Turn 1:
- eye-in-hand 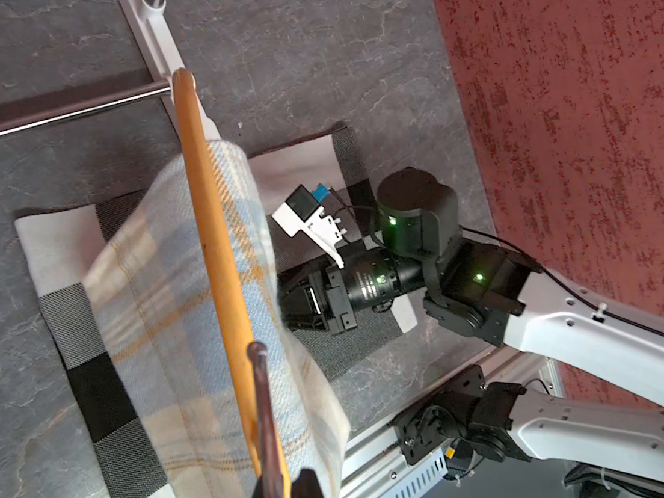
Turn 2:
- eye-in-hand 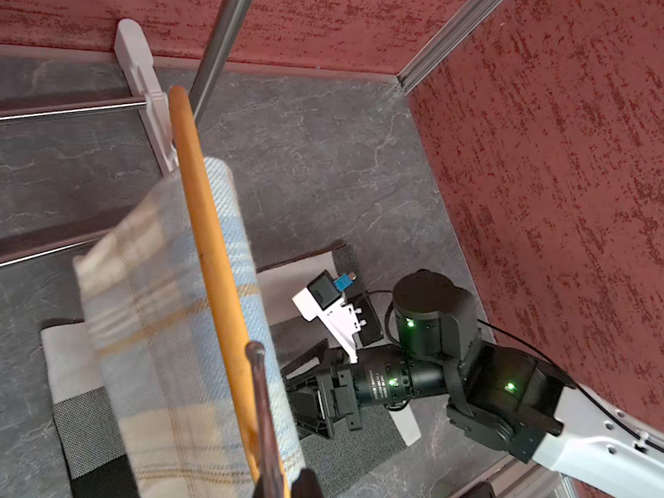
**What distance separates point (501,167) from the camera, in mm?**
828

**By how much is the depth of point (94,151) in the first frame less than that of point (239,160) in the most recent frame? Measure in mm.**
196

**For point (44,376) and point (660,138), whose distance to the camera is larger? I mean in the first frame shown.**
point (660,138)

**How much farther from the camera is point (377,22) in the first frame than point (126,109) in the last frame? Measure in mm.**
167

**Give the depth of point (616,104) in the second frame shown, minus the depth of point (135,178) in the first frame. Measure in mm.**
233

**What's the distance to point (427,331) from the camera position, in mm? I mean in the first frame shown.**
671

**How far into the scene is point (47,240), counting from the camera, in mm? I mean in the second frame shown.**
440

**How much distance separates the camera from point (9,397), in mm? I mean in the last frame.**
378

